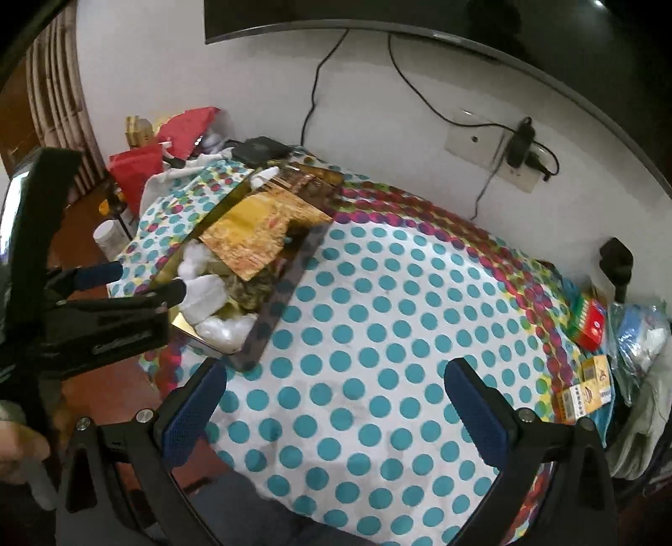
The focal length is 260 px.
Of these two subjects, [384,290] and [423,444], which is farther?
[384,290]

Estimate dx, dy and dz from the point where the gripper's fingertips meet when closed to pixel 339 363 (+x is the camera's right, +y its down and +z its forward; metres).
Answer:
(0.004, 0.050, 0.149)

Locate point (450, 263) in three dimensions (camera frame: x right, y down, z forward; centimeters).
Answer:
(18.1, -3.4, 37.7)

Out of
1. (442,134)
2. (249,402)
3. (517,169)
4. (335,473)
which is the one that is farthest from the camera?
(442,134)

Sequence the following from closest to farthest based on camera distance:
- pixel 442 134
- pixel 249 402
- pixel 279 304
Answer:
pixel 249 402, pixel 279 304, pixel 442 134

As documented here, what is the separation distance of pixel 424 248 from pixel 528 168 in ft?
0.785

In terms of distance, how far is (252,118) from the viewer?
0.535 m

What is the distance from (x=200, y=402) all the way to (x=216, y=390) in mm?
13

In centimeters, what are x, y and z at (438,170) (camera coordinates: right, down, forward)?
(19.2, -21.4, 41.9)

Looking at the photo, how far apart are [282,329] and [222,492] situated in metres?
0.201

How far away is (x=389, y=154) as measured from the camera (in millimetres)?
450

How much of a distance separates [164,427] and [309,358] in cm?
22.5

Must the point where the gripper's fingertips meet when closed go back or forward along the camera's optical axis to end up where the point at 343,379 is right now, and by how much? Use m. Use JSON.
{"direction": "forward", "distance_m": 0.137}

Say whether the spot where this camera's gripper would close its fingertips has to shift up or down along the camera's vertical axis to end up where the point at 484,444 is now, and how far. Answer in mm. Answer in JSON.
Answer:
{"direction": "down", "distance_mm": 18}

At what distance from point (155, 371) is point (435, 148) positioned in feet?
1.807

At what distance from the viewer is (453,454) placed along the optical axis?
215mm

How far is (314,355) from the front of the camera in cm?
28.2

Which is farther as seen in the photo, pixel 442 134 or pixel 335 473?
pixel 442 134

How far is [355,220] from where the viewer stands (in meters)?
0.420

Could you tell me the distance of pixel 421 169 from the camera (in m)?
0.437

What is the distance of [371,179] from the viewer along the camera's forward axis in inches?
19.68

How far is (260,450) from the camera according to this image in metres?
0.214

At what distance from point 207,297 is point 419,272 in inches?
11.24

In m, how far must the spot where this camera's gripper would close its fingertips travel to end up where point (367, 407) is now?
0.155

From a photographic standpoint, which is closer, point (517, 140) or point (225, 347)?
point (225, 347)

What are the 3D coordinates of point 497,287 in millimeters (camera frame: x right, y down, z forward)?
(259, 3, 355)

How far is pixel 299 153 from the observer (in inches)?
20.96
